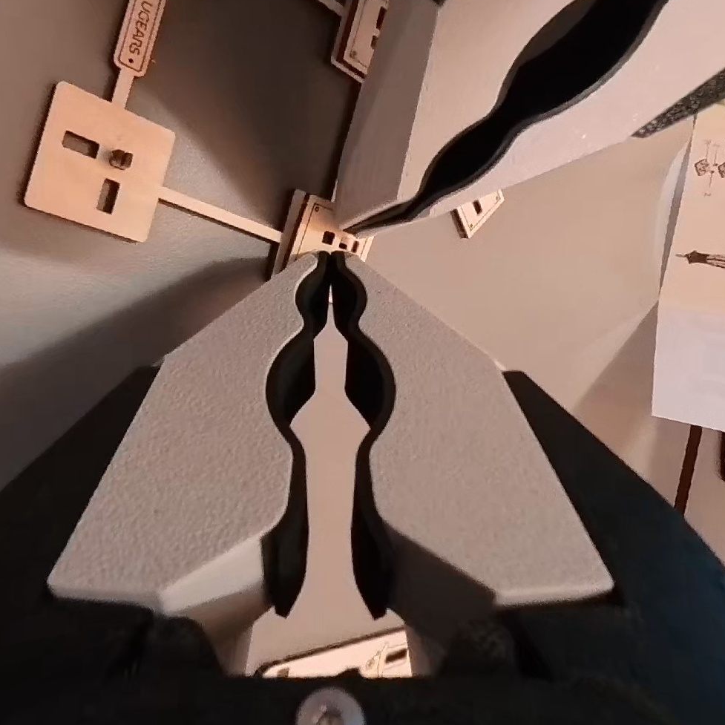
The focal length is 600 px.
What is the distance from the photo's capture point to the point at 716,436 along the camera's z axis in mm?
408

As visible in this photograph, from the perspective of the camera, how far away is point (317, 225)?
0.154 metres

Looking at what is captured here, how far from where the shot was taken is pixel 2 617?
0.062m

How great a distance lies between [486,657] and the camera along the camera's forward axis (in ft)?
0.201

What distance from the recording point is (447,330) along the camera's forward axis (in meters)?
0.104

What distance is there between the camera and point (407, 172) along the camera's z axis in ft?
0.396

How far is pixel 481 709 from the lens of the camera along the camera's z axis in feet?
0.178

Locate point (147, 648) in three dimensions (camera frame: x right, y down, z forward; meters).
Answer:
(-0.021, 0.027, 0.060)

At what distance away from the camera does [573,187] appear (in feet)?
0.785

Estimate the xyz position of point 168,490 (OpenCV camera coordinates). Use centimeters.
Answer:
(-2.4, 1.5, 7.5)

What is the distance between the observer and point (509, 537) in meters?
0.073
